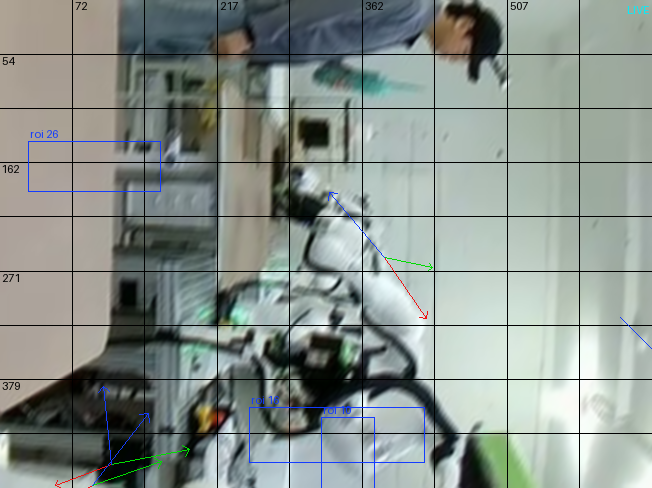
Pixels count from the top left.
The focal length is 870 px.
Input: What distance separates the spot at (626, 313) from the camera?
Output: 3.92 m
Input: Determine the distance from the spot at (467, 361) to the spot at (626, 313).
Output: 1.13 m
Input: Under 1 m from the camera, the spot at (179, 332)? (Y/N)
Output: N
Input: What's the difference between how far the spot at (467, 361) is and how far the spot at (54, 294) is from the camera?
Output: 3.85 m
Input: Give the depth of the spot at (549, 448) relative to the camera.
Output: 4.74 m
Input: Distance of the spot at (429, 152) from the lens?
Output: 4.77 m
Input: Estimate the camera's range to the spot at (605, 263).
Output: 4.38 m
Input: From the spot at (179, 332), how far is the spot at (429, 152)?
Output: 2.50 m
